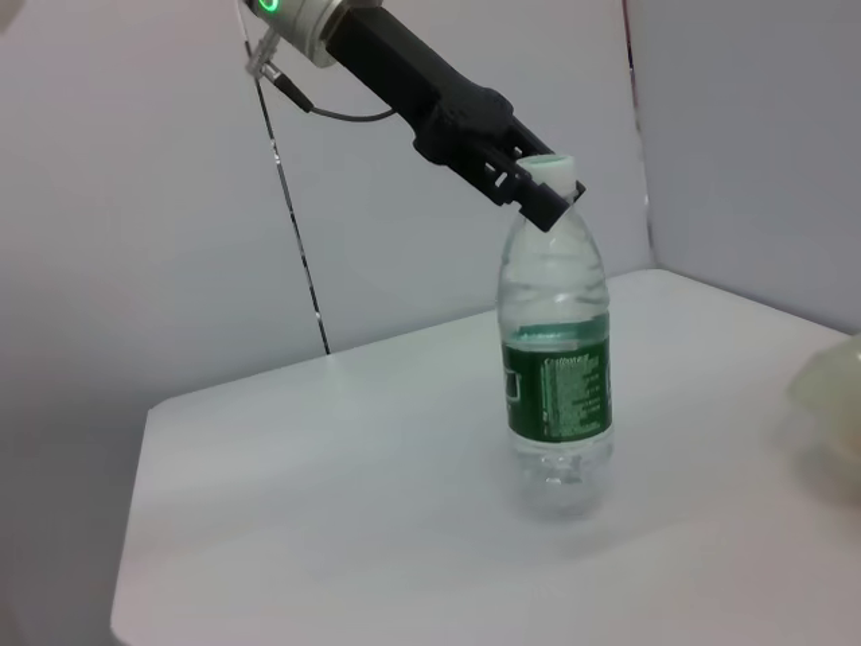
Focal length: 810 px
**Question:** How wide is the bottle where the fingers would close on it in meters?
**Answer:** Approx. 0.058 metres.

